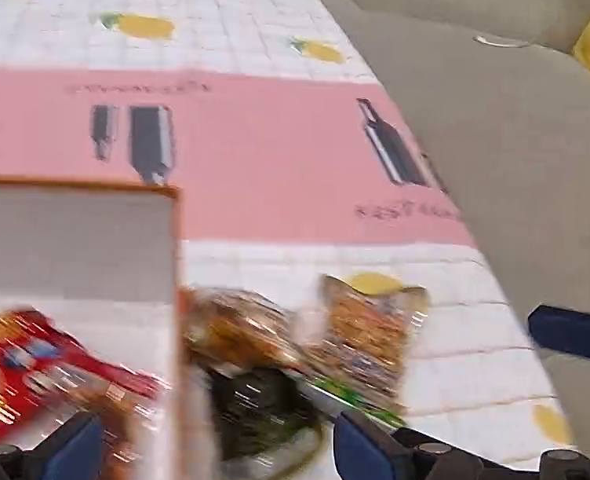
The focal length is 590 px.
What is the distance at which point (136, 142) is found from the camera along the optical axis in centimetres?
55.3

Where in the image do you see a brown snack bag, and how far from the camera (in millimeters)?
(237, 325), 364 millimeters

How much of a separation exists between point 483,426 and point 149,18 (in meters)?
0.667

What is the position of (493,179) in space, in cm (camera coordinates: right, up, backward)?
(23.2, 7.2, -65.5)

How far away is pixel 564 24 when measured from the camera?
3.741 feet

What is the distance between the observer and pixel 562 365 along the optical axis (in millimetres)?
493

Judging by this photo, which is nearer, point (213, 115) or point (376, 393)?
point (376, 393)

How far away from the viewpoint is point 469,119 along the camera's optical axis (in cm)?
74.6

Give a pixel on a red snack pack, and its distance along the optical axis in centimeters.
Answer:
[34, 380], 32.0 centimeters

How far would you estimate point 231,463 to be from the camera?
0.326 m

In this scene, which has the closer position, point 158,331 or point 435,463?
point 435,463

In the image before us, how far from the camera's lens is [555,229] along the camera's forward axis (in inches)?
24.14

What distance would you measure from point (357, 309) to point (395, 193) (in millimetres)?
182

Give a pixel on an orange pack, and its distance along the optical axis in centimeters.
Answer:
[370, 333], 41.7 centimeters

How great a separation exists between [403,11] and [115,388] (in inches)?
35.58

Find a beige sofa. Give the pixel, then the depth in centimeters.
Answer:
[527,89], 86.1 centimeters

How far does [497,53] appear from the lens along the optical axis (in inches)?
37.12

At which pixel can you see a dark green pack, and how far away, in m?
[260,419], 0.344 m

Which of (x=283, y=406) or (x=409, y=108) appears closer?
(x=283, y=406)

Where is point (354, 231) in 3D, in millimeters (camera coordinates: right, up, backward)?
(53, 8, -525)

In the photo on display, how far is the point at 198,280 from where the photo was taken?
445 millimetres

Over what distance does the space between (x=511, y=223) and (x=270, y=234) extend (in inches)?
10.89
